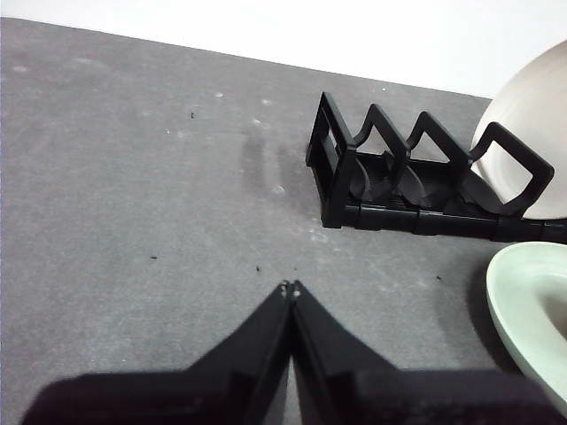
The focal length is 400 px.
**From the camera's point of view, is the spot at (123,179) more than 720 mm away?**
Nope.

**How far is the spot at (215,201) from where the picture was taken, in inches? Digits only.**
13.8

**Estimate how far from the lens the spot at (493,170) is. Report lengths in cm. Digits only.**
44.7

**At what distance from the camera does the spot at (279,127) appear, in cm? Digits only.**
49.9

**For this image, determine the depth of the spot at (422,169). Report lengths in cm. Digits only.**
45.3

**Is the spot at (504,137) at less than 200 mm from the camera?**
Nope.

